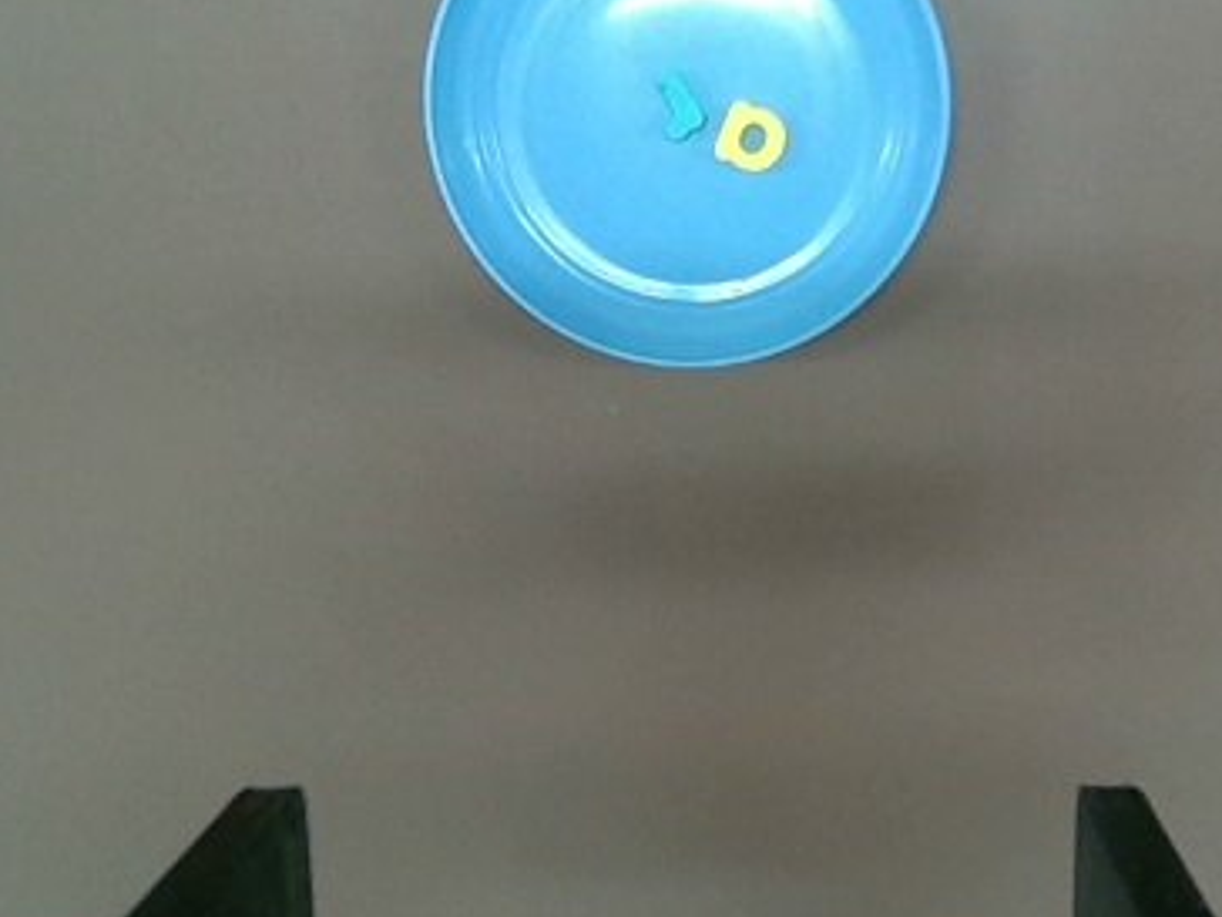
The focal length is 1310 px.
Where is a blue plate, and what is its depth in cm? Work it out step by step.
Location: (689, 58)
Edge pixels: (428, 100), (948, 100)
Apparent size = 948 - 428 = 520 px
True size ≈ 19.7 cm
Distance = focal length × true size / apparent size = 1310 × 19.7 / 520 = 49.6 cm
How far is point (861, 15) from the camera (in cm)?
49.8
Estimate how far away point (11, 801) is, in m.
0.58
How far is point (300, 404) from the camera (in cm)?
54.0
